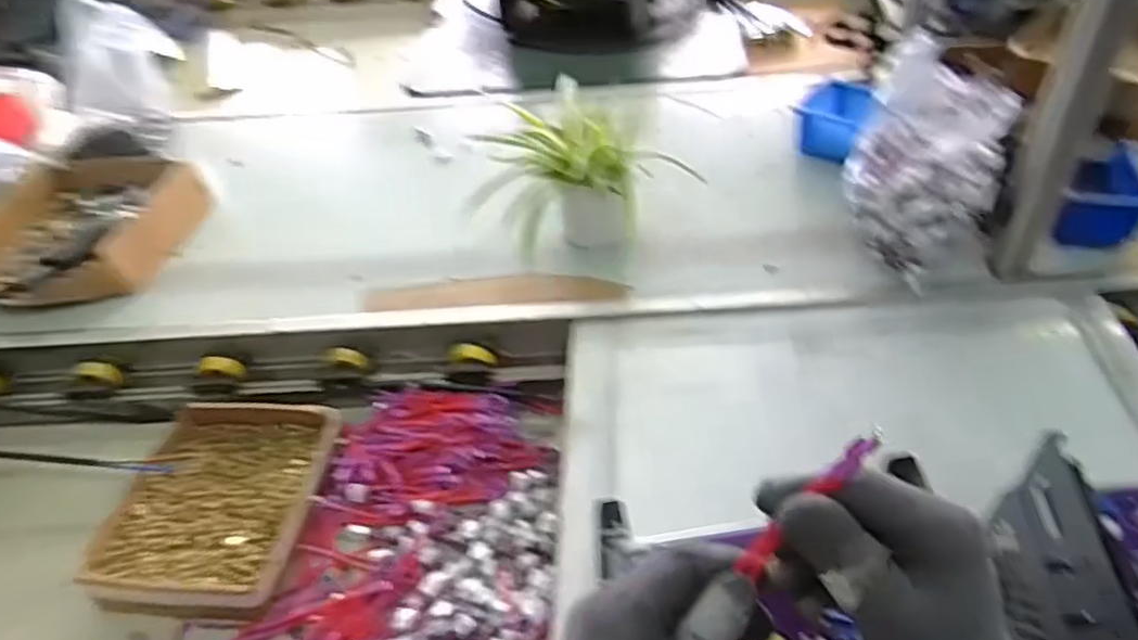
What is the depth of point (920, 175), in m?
0.749
